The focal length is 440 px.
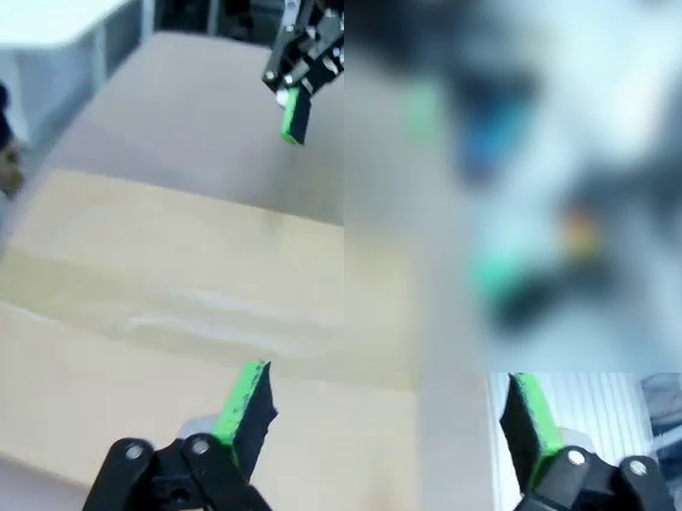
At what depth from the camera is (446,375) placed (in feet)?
1.480

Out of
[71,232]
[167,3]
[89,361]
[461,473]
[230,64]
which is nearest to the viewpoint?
[89,361]

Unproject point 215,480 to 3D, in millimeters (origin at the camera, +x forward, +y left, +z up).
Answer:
(82, 27, -48)

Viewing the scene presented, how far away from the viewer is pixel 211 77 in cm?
68.0

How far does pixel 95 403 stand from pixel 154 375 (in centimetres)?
4.6

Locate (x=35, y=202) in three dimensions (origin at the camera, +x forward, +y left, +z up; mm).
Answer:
(319, 271, 49)

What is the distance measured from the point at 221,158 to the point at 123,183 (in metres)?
0.225

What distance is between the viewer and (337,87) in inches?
29.67

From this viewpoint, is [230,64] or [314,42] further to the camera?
[230,64]

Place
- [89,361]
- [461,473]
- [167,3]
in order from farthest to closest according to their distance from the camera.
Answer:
1. [167,3]
2. [461,473]
3. [89,361]

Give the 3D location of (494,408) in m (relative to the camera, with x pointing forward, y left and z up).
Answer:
(0.454, -0.174, -0.173)

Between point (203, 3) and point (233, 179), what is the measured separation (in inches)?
81.52

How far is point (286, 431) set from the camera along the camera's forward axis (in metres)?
0.267

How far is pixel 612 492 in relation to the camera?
0.076 m

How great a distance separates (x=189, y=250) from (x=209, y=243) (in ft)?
0.059

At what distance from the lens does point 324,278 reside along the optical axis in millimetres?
350

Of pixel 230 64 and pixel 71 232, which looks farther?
pixel 230 64

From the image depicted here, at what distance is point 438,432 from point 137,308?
304 millimetres

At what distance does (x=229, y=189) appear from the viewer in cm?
53.3

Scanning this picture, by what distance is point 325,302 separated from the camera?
338mm

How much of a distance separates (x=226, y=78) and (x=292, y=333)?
0.543 m

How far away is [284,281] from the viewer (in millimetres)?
337

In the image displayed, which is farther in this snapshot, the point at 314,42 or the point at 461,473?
the point at 461,473
